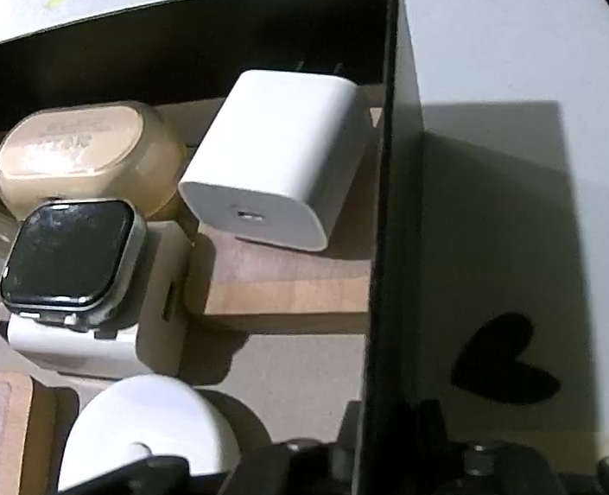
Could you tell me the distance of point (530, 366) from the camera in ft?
0.557

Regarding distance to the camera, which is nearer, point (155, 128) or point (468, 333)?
point (468, 333)

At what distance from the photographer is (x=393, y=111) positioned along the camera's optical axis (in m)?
0.136

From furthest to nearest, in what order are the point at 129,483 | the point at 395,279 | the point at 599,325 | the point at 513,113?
the point at 513,113 > the point at 599,325 > the point at 395,279 > the point at 129,483

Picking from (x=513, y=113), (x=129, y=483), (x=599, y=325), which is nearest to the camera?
(x=129, y=483)

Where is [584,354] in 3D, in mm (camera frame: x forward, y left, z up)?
(167, -78, -30)

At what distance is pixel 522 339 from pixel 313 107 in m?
0.087

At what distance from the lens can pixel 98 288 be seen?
168 mm

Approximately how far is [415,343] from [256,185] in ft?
0.194

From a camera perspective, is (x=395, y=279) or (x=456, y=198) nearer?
(x=395, y=279)

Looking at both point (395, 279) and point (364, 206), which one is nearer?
point (395, 279)

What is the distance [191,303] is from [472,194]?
95 millimetres

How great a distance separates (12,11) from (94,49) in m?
0.201

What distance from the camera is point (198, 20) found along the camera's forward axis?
0.621ft

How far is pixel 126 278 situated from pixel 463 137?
121mm

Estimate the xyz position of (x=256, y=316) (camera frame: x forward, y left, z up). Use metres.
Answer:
(0.182, 0.014, -0.019)

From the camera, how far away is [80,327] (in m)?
0.168

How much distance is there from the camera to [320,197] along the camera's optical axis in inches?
6.35

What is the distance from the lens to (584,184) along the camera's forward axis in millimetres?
194

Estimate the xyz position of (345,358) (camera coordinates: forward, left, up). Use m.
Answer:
(0.181, -0.011, -0.031)

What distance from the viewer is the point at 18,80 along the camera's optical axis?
0.218 metres

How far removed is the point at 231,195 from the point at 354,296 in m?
0.043

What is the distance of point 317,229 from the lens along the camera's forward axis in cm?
16.6
